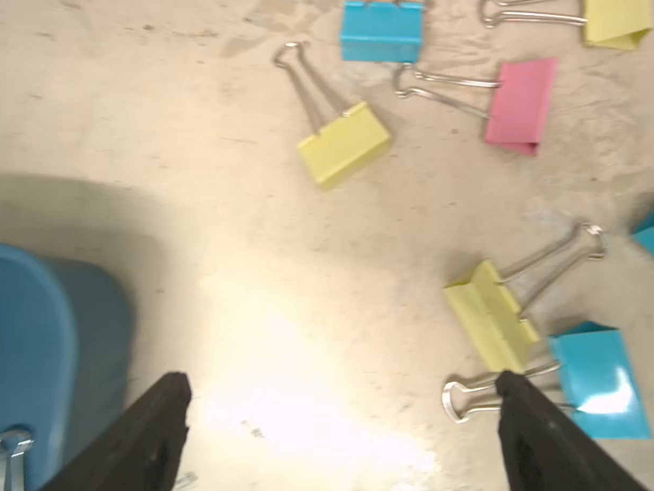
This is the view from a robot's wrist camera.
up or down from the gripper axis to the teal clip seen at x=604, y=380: Down
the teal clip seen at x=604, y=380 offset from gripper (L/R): Right: 14 cm
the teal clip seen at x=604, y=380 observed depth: 19 cm
